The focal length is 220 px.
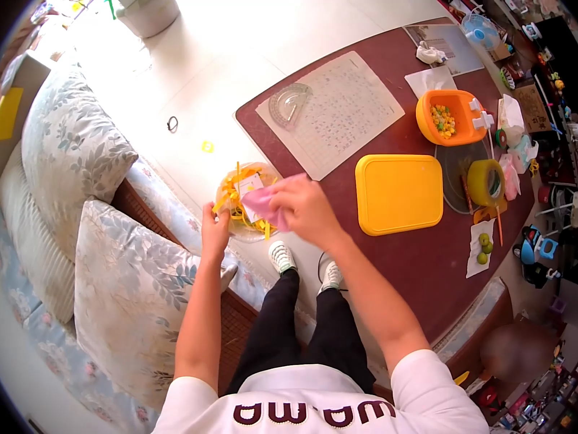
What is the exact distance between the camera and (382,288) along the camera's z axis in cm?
30.3

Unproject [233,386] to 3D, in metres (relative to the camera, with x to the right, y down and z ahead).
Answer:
(-0.128, 0.372, 0.375)

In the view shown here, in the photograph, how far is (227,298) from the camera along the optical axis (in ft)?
2.296

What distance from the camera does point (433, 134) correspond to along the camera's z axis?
33.7cm

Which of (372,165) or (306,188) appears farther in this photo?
(372,165)

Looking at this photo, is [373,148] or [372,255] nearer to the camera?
[373,148]

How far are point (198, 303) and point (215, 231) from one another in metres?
0.139

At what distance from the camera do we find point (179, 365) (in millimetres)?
269

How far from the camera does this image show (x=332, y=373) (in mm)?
375

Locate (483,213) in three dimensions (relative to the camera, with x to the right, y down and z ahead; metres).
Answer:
(0.543, -0.012, 0.444)

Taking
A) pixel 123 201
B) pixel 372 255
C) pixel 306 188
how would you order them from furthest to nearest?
1. pixel 372 255
2. pixel 123 201
3. pixel 306 188

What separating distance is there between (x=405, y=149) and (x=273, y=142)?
0.891 feet

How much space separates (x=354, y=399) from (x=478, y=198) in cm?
52.7

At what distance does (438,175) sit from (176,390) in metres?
0.618

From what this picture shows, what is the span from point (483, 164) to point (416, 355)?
464mm

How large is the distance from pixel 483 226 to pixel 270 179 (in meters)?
0.607

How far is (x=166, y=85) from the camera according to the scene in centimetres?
90.0

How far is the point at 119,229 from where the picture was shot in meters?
0.483

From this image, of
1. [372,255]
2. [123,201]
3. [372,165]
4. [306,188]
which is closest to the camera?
[306,188]

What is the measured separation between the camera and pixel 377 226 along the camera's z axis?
1.335ft

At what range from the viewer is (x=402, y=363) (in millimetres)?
222

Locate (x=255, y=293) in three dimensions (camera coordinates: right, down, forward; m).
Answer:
(-0.131, 0.290, 0.807)
